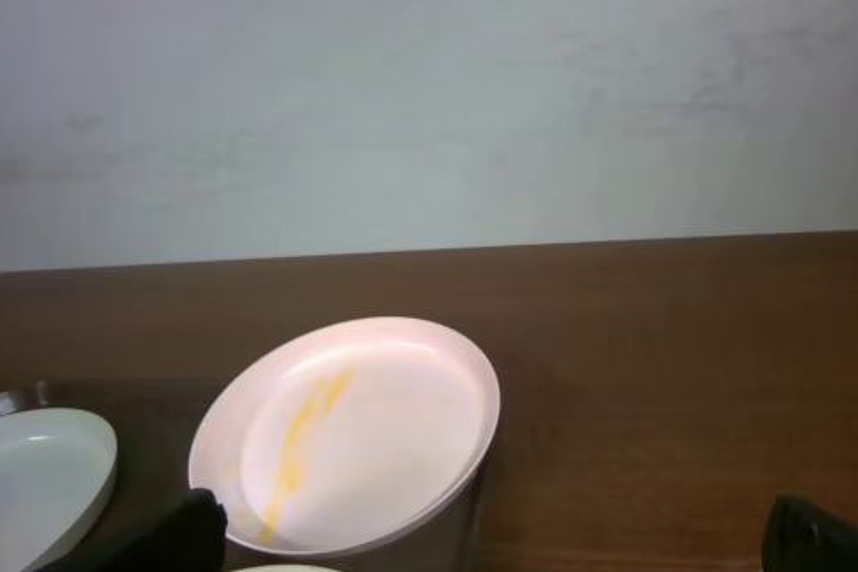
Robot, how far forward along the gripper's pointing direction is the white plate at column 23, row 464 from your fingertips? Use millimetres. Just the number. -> 229
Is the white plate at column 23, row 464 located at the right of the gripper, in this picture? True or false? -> False
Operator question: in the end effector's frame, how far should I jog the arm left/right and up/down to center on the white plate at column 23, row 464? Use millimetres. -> left: 317; down: 180
